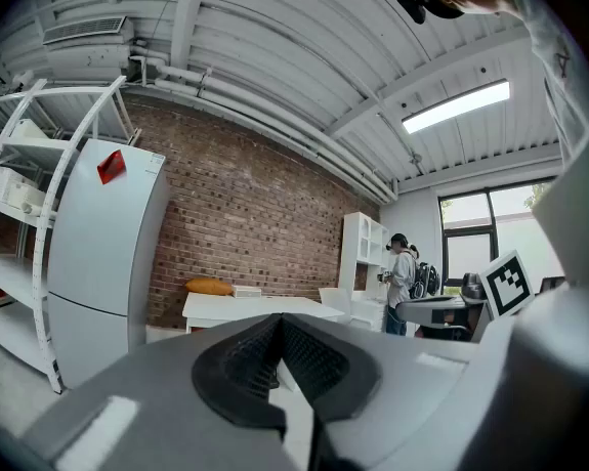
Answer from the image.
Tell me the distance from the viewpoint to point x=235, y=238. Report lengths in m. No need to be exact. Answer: 1.42
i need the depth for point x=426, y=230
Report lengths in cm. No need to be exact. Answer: 250
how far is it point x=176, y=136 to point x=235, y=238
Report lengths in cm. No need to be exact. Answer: 120
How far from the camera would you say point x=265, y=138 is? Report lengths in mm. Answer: 1752
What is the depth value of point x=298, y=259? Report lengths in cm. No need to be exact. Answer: 184
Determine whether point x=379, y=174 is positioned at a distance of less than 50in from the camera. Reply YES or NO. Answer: NO
